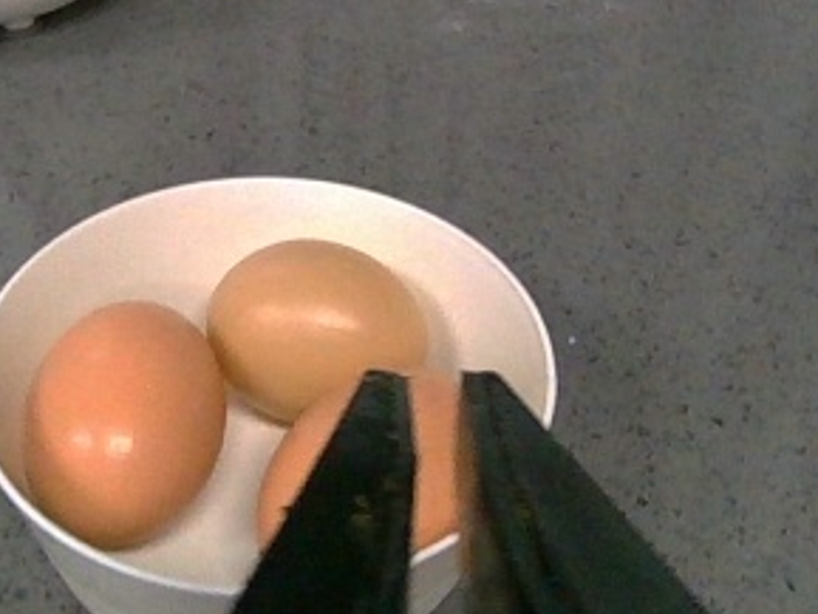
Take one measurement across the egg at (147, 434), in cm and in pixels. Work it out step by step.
Real size ~ 4.1 cm
Edges: (33, 377), (211, 466)
Size in the image = sqrt((211 - 33)**2 + (466 - 377)**2) = 199 px
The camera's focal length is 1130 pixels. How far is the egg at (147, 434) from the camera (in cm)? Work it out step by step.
Distance = focal length * real size / size in the image = 1130 * 4.1 / 199 = 23.3 cm
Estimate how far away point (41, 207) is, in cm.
35.2
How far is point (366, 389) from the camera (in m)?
0.095
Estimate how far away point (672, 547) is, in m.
0.249
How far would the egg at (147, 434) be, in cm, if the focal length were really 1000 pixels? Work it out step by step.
Distance = focal length * real size / size in the image = 1000 * 4.1 / 199 = 20.6 cm
